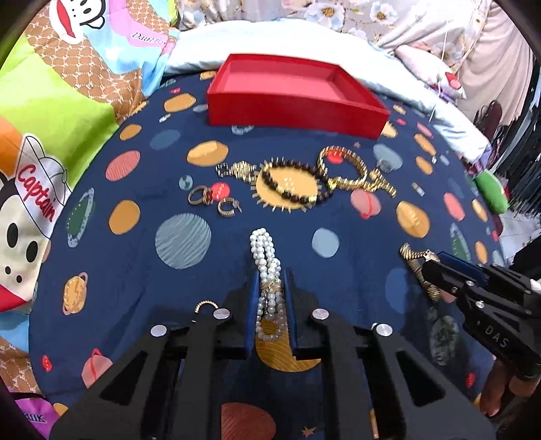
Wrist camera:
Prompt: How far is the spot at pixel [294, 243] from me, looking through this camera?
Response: 16.6 centimeters

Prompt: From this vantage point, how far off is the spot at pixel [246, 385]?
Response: 10.4 centimeters

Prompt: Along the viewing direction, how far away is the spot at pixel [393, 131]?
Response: 29.9 centimeters

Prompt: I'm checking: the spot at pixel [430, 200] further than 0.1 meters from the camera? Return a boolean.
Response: True

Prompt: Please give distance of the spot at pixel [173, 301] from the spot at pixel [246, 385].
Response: 7.8 centimeters

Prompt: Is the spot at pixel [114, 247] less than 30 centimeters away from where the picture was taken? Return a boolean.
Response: True

